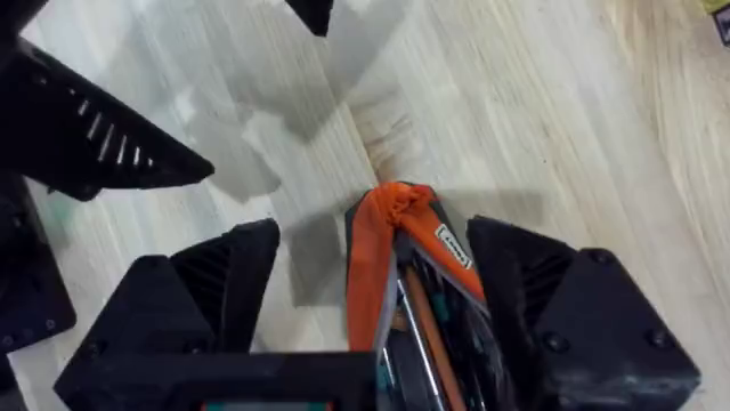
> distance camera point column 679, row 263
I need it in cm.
Estimated at 34.2 centimeters.
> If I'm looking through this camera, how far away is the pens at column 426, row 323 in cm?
31.0 centimeters or so.
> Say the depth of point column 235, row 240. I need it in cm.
Somewhere near 16.4 centimeters.
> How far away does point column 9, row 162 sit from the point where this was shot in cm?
That's 15.5 centimeters.
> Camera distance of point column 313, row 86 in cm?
Its depth is about 35.4 centimeters.
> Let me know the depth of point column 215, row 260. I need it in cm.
The camera is 15.2 centimeters from point column 215, row 260.
